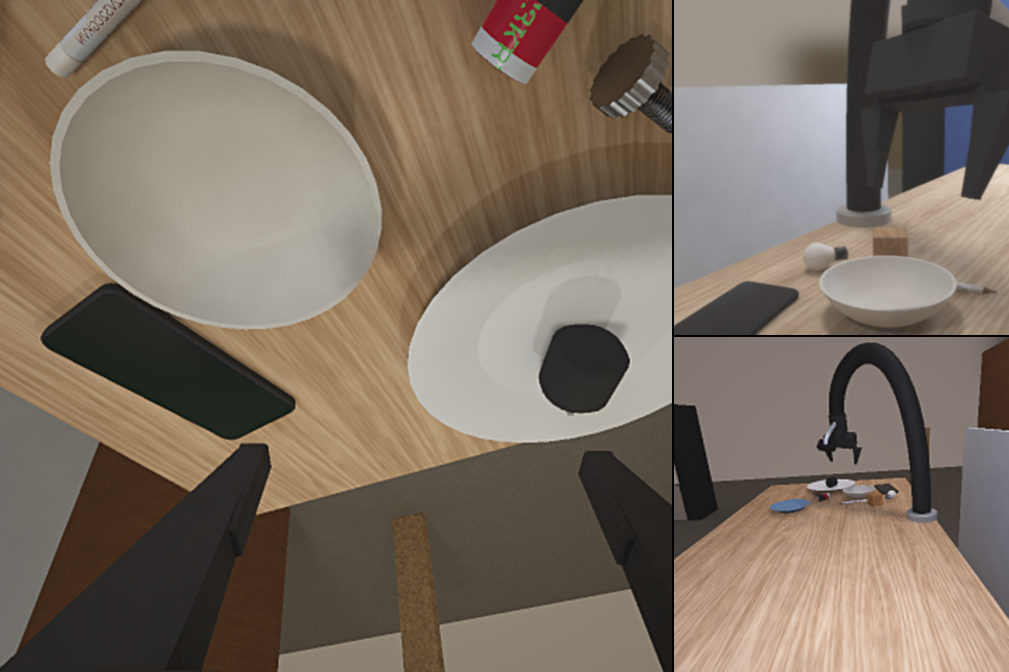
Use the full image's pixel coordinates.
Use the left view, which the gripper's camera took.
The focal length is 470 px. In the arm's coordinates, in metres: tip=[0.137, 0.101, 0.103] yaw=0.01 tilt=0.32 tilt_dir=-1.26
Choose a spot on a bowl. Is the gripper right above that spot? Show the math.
Bowl: pixel (216, 190)
Spot straight below the gripper: (393, 224)
Gap right in the image ≈ -0.083 m
Gap up in the image ≈ 0.025 m
Image right, in the arm's axes = (cos(yaw), sin(yaw)) = (cos(0.01), sin(0.01)) = (1.000, 0.010)
Image up, in the arm's axes = (-sin(yaw), cos(yaw)) = (-0.010, 1.000)
Move = gap right * image right + gap up * image up = -0.083 * (1.000, 0.010) + 0.025 * (-0.010, 1.000) = (-0.083, 0.024) m
Target = tip + move = (0.137, 0.101) + (-0.083, 0.024) = (0.054, 0.125) m
Distance to move = sqrt((-0.083)^2 + 0.024^2) = 0.086 m
Lined up (within 0.02 m)? 0.086 >= 0.02, so no
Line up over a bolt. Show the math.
Bolt: pixel (636, 83)
Spot straight below the gripper: (393, 224)
Gap right in the image ≈ 0.089 m
Gap up in the image ≈ 0.076 m
Image right, in the arm's axes = (cos(yaw), sin(yaw)) = (cos(0.01), sin(0.01)) = (1.000, 0.010)
Image up, in the arm's axes = (-sin(yaw), cos(yaw)) = (-0.010, 1.000)
Move = gap right * image right + gap up * image up = 0.089 * (1.000, 0.010) + 0.076 * (-0.010, 1.000) = (0.088, 0.077) m
Target = tip + move = (0.137, 0.101) + (0.088, 0.077) = (0.225, 0.178) m
Distance to move = sqrt(0.088^2 + 0.077^2) = 0.117 m
Lined up before the move (within 0.02 m)? 0.117 >= 0.02, so no
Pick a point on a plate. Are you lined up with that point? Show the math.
Plate: pixel (609, 279)
Spot straight below the gripper: (393, 224)
Gap right in the image ≈ 0.129 m
Gap up in the image ≈ -0.041 m
Image right, in the arm's axes = (cos(yaw), sin(yaw)) = (cos(0.01), sin(0.01)) = (1.000, 0.010)
Image up, in the arm's axes = (-sin(yaw), cos(yaw)) = (-0.010, 1.000)
Move = gap right * image right + gap up * image up = 0.129 * (1.000, 0.010) + (-0.041) * (-0.010, 1.000) = (0.129, -0.040) m
Target = tip + move = (0.137, 0.101) + (0.129, -0.040) = (0.266, 0.061) m
Distance to move = sqrt(0.129^2 + (-0.040)^2) = 0.135 m
Lined up (within 0.02 m)? 0.135 >= 0.02, so no
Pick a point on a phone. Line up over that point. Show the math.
Phone: pixel (165, 363)
Spot straight below the gripper: (393, 224)
Gap right in the image ≈ -0.143 m
Gap up in the image ≈ -0.091 m
Image right, in the arm's axes = (cos(yaw), sin(yaw)) = (cos(0.01), sin(0.01)) = (1.000, 0.010)
Image up, in the arm's axes = (-sin(yaw), cos(yaw)) = (-0.010, 1.000)
Move = gap right * image right + gap up * image up = -0.143 * (1.000, 0.010) + (-0.091) * (-0.010, 1.000) = (-0.142, -0.092) m
Target = tip + move = (0.137, 0.101) + (-0.142, -0.092) = (-0.005, 0.009) m
Distance to move = sqrt((-0.142)^2 + (-0.092)^2) = 0.169 m
Lined up before the move (within 0.02 m)? 0.169 >= 0.02, so no
